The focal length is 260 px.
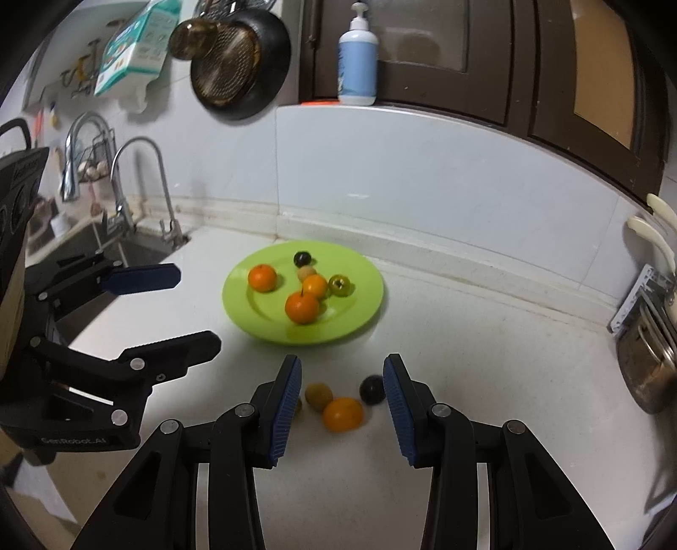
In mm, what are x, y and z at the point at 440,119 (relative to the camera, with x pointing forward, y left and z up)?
(281, -134, 233)

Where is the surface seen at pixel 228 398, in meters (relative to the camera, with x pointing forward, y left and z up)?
(0.227, 0.113, -0.108)

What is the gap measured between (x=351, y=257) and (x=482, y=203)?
0.219 meters

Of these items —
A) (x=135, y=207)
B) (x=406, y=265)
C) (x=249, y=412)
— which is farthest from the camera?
(x=135, y=207)

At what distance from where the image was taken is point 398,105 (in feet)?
1.104

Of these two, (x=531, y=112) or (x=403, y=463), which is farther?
(x=531, y=112)

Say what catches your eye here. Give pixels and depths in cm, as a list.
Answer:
- round green plastic plate (364, 313): 30.9 cm
- white bench (487, 339): 30.5 cm

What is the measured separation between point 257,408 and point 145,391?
5.4 centimetres

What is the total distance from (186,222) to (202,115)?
0.266m

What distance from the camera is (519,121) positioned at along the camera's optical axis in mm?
275

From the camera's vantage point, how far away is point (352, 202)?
1.332 ft

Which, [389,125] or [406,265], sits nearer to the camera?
[389,125]

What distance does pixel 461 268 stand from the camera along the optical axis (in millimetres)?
388

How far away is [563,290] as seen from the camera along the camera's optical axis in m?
0.331

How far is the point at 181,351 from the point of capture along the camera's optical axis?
102mm

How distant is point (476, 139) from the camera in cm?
27.8

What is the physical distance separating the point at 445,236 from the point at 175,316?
0.418 m

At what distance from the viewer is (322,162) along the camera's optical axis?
14.97 inches
